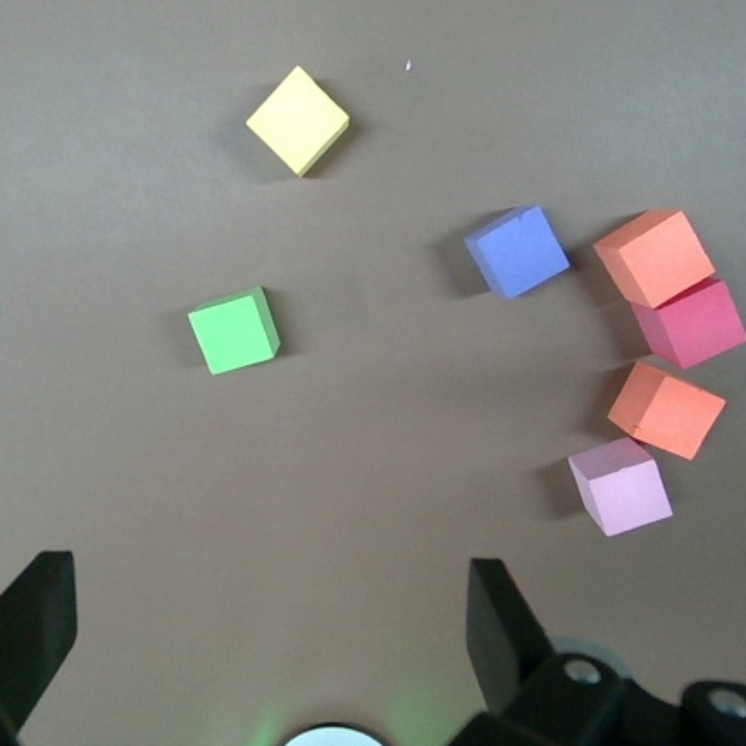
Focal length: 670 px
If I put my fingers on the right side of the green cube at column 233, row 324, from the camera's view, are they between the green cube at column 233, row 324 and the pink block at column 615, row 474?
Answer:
yes
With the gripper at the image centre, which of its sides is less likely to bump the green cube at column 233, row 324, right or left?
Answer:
right
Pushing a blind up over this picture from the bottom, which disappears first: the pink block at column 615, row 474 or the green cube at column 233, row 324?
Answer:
the pink block
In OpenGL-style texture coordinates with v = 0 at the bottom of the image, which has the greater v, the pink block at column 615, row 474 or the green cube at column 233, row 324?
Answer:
the green cube
